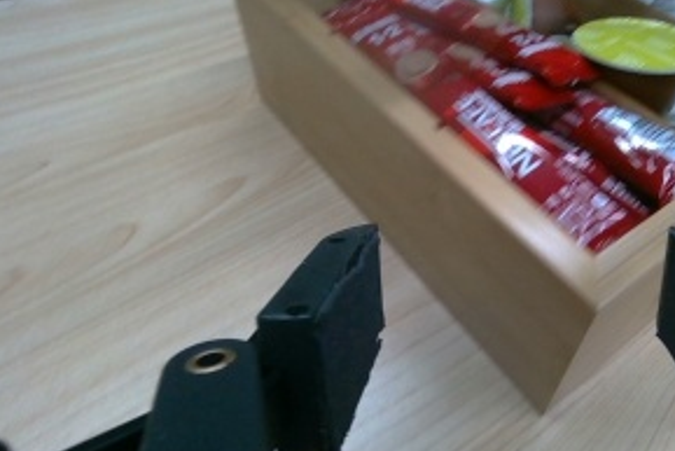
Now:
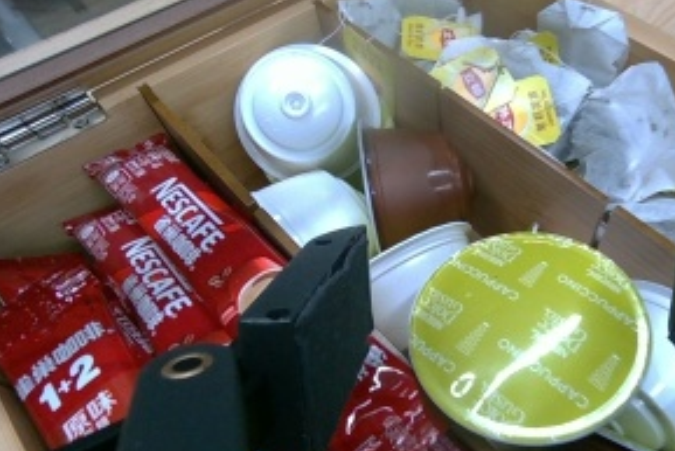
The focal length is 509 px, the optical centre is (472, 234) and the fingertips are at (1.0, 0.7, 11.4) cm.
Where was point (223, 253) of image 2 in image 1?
[454, 7]
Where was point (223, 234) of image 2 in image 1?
[451, 1]
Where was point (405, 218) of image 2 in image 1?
[548, 26]
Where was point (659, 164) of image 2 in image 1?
out of view
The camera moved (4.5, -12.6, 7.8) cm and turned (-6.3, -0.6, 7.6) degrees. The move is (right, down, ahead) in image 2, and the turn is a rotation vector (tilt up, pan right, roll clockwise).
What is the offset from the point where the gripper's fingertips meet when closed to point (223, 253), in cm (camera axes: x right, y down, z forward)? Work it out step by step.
Same point in image 1: (454, 7)
Lens distortion: small
Corrected for the turn = (454, 7) rotated by (6.3, 0.6, -7.6) degrees = (423, -59)
Parallax in y = -59 - 253 = -312 px
Pixels from centre = -59 - 234 = -293 px
Depth = (focal length · move down - pixels from centre · move ahead) / parallax = (509 · (-12.6) - (-293) · 7.8) / (-312) = (-6413.4 - (-2285.4)) / (-312) = -4128 / (-312) = 13.2 cm
Right of the camera = (x - centre x) · depth / focal length = (223 - 472) · 13.2 / 509 = -6.5 cm
Down from the camera = (y - centre y) · depth / focal length = (253 - 234) · 13.2 / 509 = 0.5 cm
From the fingertips = (right, down, depth) - fingertips = (-6.5, 0.5, 13.2) - (1.0, 0.7, 11.4) = (-7.5, -0.2, 1.8) cm
Between the fingers? no
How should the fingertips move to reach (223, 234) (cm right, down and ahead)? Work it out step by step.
Same point in image 1: (451, 1)
Lens distortion: small
Corrected for the turn = (451, 1) rotated by (6.3, 0.6, -7.6) degrees = (419, -65)
Parallax in y = -65 - 234 = -299 px
Pixels from centre = -65 - 234 = -299 px
Depth = (focal length · move down - pixels from centre · move ahead) / parallax = (509 · (-12.6) - (-299) · 7.8) / (-299) = (-6413.4 - (-2332.2)) / (-299) = -4081.2 / (-299) = 13.6 cm
Right of the camera = (x - centre x) · depth / focal length = (223 - 472) · 13.6 / 509 = -6.7 cm
Down from the camera = (y - centre y) · depth / focal length = (234 - 234) · 13.6 / 509 = 0.0 cm
From the fingertips = (right, down, depth) - fingertips = (-6.7, 0.0, 13.6) - (1.0, 0.7, 11.4) = (-7.7, -0.7, 2.2) cm
Between the fingers? no
